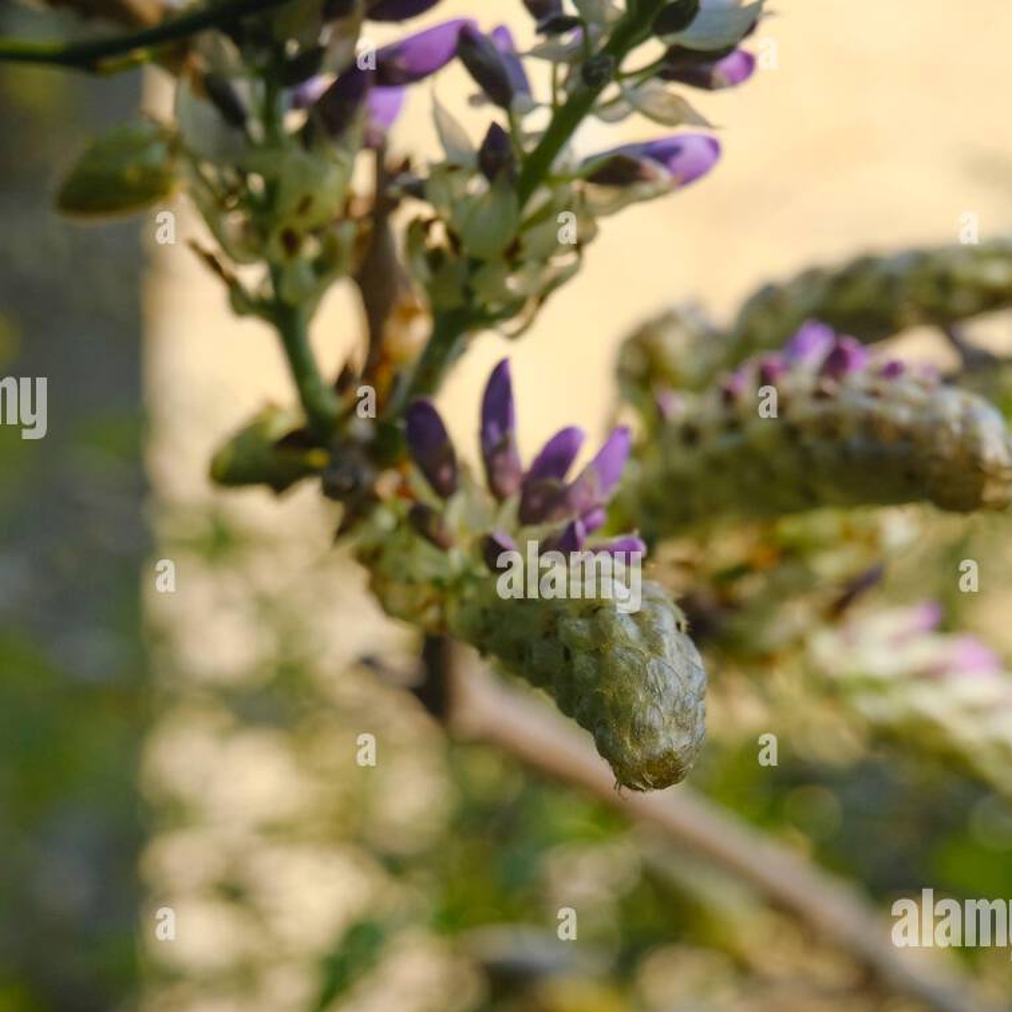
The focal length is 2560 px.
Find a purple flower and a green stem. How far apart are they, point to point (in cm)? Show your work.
Purple flower: at (499, 434), depth ≈ 27.3 cm
Green stem: at (307, 371), depth ≈ 27.0 cm
Difference in the image plane ≈ 2.1 cm
Depth difference = 27.3 − 27.0 = 0.3 cm
Straight-line distance = √(difference in the image plane² + depth difference²) = √(2.1² + 0.3²) = 2.1 cm
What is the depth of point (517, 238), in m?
0.257
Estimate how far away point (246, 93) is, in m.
0.265
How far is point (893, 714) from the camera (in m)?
0.317
